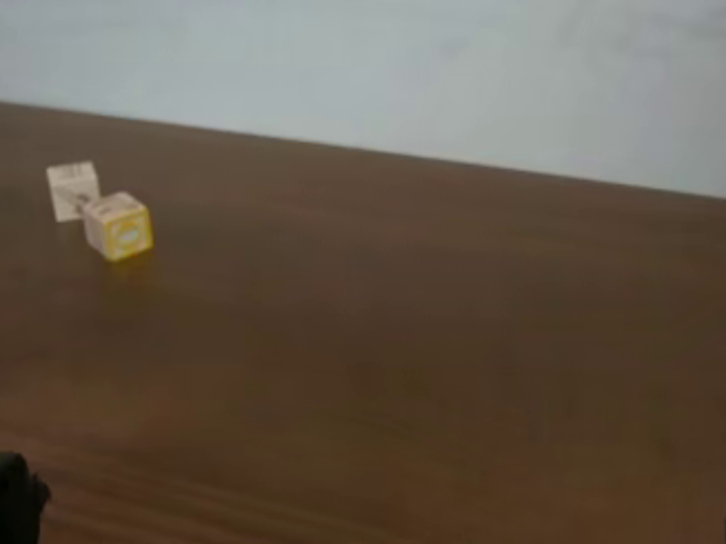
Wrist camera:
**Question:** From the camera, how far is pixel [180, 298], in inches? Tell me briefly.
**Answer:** Pixel [180, 298] sits about 17.0 in away.

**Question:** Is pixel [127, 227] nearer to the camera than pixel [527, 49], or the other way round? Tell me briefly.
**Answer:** Pretty sure it's pixel [127, 227].

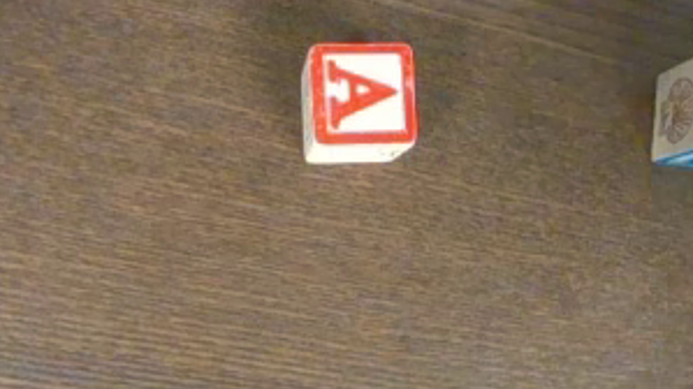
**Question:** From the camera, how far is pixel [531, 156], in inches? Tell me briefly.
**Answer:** Pixel [531, 156] sits about 10.1 in away.

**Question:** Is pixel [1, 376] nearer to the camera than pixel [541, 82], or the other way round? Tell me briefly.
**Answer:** Pretty sure it's pixel [1, 376].

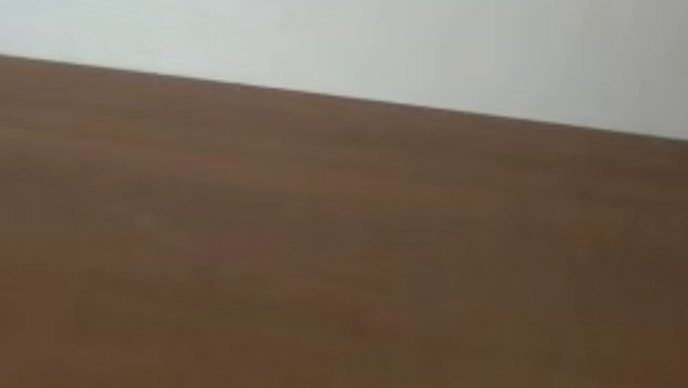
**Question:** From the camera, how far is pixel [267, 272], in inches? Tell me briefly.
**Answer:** Pixel [267, 272] sits about 16.8 in away.

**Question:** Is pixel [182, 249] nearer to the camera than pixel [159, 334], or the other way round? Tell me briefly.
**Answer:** Pretty sure it's pixel [159, 334].

